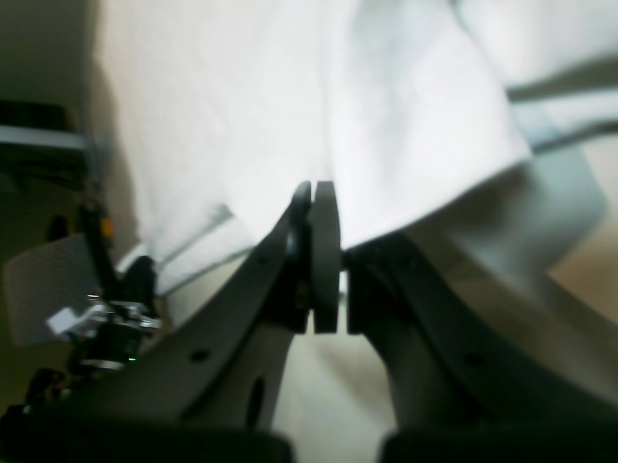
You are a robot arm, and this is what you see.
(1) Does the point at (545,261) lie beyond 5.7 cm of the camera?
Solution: Yes
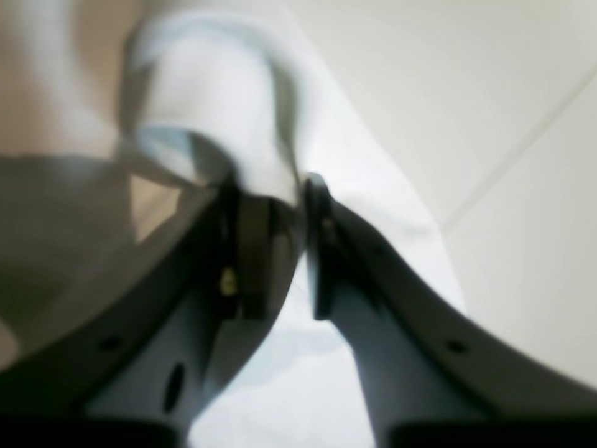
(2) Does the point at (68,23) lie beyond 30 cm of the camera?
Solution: No
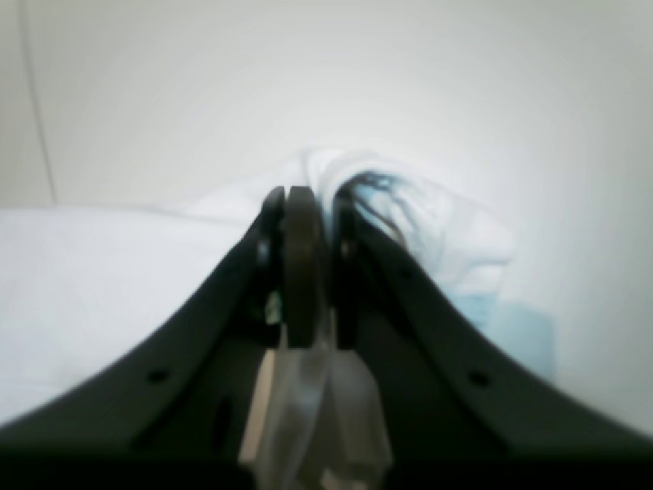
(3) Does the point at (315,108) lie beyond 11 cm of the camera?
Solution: Yes
